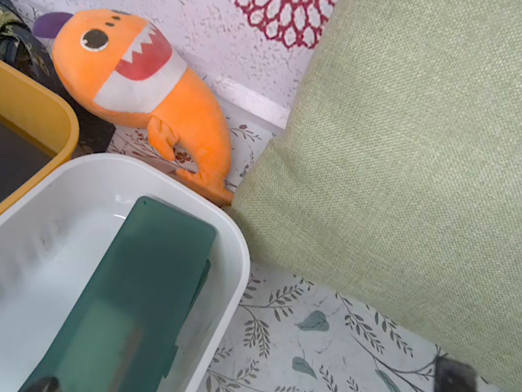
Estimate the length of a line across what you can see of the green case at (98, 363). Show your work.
Physical span ≈ 6.9 cm
Opposite edges: (52, 344), (156, 387)
Apparent span = √((156 − 52)² + (387 − 344)²) = 113 px
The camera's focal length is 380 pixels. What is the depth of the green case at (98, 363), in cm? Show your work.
Distance from the camera = focal length × physical span ÷ apparent span = 380 × 6.9 ÷ 113 = 23.2 cm
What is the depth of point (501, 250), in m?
0.274
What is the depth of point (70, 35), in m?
0.357
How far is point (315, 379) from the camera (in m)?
0.317
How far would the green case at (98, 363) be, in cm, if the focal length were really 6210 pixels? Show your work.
Distance from the camera = focal length × physical span ÷ apparent span = 6210 × 6.9 ÷ 113 = 379.2 cm
